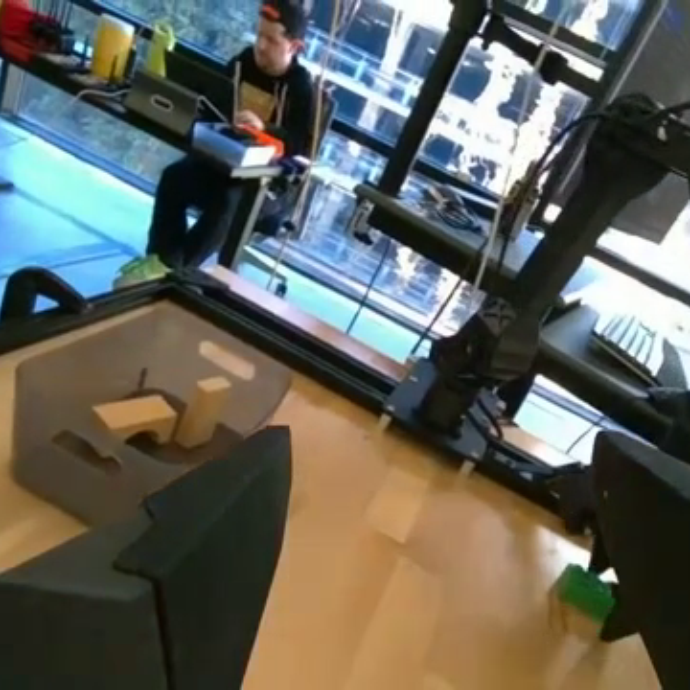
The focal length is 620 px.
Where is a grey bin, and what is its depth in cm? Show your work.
Pixel: (148, 357)
Edge pixels: (15, 479), (231, 335)
Apparent size = √((231 − 15)² + (479 − 335)²) = 260 px
Physical size ≈ 21.6 cm
Distance = focal length × physical size / apparent size = 620 × 21.6 / 260 = 51.5 cm
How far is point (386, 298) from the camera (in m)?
3.494
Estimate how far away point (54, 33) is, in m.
2.067
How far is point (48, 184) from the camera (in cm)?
330.4
